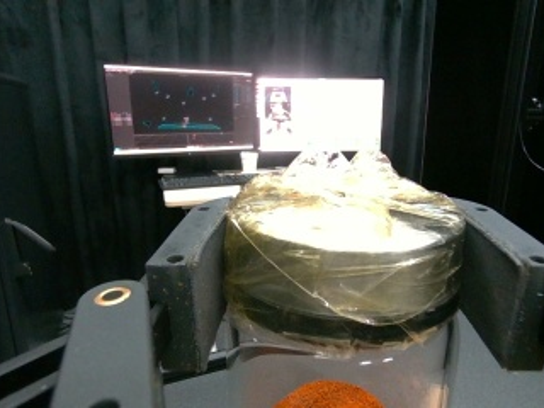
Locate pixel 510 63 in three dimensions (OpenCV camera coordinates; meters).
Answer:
(0.807, -0.475, 1.179)

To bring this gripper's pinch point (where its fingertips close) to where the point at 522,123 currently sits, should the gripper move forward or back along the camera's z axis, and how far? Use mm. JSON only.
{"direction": "forward", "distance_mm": 1076}

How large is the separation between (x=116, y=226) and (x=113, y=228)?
0.71 inches

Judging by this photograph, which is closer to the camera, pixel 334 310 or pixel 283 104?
pixel 334 310

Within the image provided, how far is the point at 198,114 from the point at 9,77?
72.1 centimetres

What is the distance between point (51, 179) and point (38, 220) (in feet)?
0.757

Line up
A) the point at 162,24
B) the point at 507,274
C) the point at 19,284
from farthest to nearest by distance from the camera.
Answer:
the point at 162,24
the point at 19,284
the point at 507,274

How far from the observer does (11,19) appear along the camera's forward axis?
1639mm

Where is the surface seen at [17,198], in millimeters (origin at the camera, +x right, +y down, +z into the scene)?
(-942, -22, 1447)

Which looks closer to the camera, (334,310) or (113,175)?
(334,310)

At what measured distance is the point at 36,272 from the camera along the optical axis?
1514mm

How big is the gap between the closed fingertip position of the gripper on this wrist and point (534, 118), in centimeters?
139.7

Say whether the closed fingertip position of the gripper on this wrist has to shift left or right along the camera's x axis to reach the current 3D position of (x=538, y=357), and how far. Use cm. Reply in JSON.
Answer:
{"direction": "right", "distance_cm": 3.3}

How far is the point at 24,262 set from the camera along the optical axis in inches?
52.55

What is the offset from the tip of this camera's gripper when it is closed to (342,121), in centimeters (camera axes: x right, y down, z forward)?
(34.7, -43.1, 176.5)

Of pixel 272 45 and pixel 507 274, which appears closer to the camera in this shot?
pixel 507 274

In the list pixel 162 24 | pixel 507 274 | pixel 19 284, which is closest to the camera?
pixel 507 274

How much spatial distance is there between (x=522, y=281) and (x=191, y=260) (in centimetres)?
6.0

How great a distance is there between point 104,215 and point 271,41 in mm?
1247

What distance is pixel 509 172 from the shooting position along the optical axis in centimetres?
121.7

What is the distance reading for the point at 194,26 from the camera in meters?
1.874

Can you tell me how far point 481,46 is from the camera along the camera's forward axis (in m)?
1.258

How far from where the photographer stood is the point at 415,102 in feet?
6.657

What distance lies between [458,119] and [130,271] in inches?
68.69

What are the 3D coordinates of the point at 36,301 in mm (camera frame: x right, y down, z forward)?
(-908, 380, 1499)

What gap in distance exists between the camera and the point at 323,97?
1863mm

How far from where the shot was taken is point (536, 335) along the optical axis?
0.065 meters
